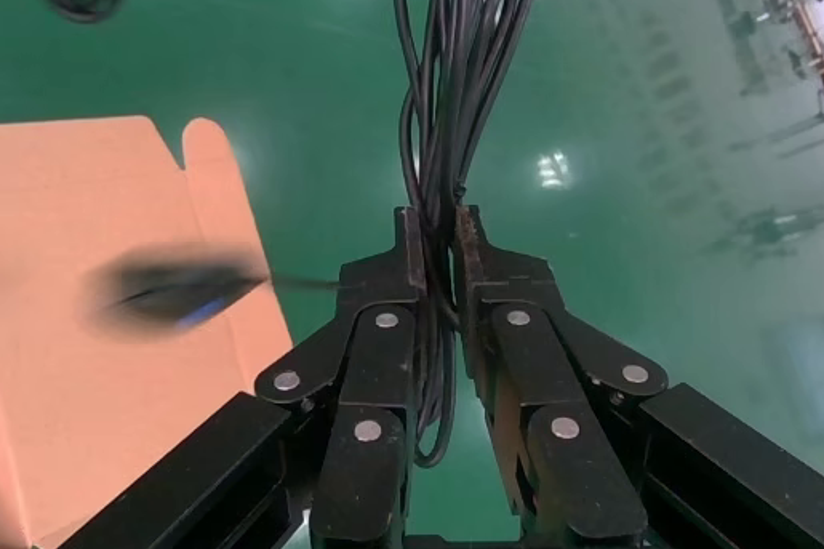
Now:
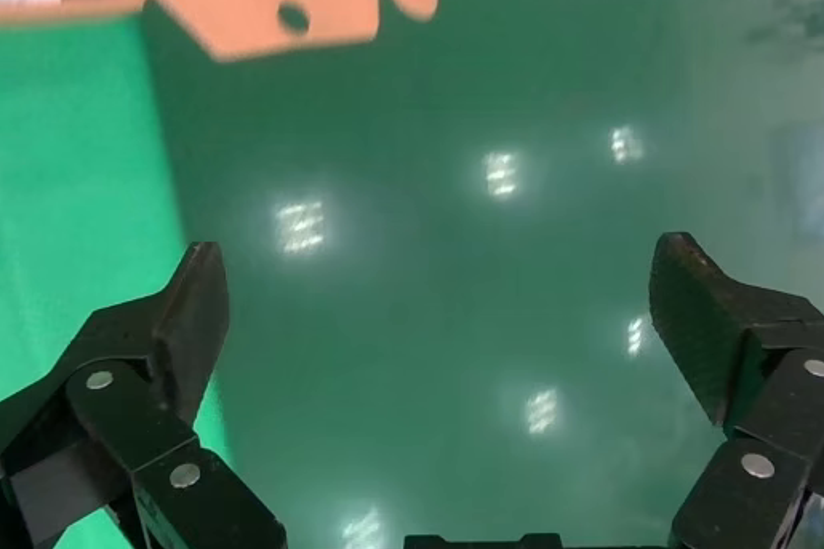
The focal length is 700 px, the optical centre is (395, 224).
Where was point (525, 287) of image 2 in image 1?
out of view
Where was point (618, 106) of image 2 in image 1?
hidden
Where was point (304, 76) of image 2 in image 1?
hidden
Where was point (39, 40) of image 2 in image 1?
out of view
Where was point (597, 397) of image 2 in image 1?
out of view
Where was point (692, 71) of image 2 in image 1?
hidden
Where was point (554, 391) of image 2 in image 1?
out of view
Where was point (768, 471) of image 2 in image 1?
on the gripper
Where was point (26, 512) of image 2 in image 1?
on the gripper
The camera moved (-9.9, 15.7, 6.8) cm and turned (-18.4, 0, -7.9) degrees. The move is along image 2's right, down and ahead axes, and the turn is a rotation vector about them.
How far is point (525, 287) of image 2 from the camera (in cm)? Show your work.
In image 1: out of view, so can't triangulate
Depth by eye ≈ 73.9 cm
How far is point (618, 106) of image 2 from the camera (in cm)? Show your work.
In image 1: hidden, so can't triangulate
Depth by eye ≈ 88.2 cm
